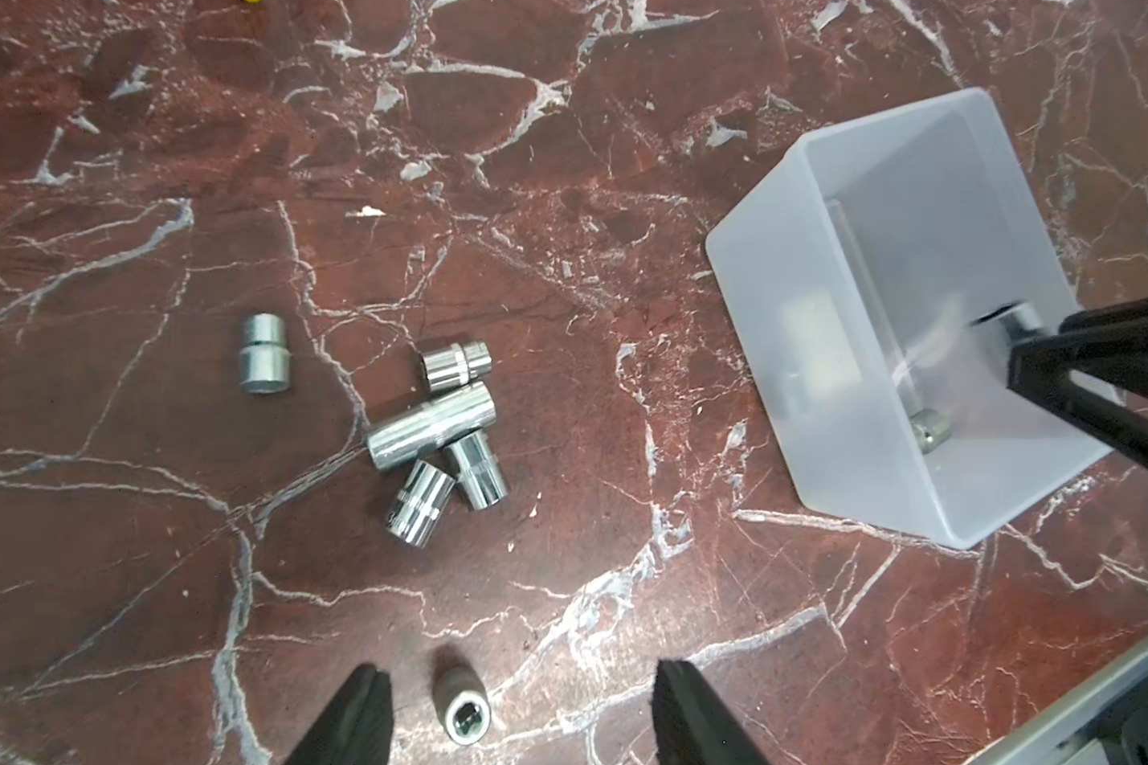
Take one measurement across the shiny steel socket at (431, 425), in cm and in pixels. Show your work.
Real span: about 4.7 cm
Edges: (370, 453), (491, 398)
Apparent span = sqrt((491 - 370)^2 + (453 - 398)^2) = 133 px
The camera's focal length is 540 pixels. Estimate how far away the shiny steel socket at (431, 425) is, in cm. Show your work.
Distance = focal length * real span / apparent span = 540 * 4.7 / 133 = 19.1 cm
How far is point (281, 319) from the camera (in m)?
0.203
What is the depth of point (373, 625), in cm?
19.5
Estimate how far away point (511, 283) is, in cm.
23.0
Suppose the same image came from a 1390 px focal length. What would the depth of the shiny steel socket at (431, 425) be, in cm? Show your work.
Distance = focal length * real span / apparent span = 1390 * 4.7 / 133 = 49.1 cm
